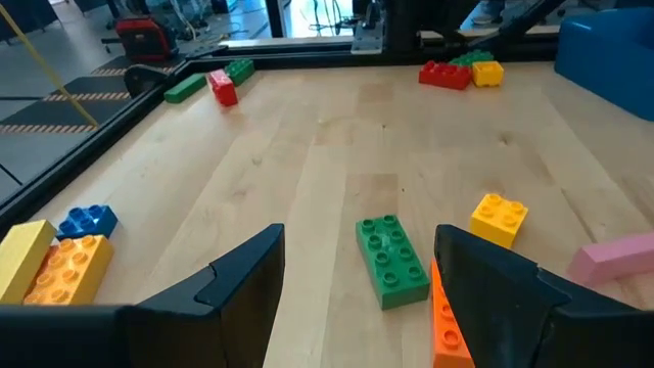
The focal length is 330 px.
Between the green block at (393, 260) and the small yellow block at (499, 219), which object is the farther one from the gripper's fingertips? Return JSON.
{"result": "small yellow block"}

Horizontal direction for moving the pink bar to the small yellow block at (499, 219)? (left/right)
Return JSON.
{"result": "left"}

Hey, if I nudge the gripper 0.03 metres forward, are the fingertips going to end up past the pink bar? Return JSON.
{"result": false}

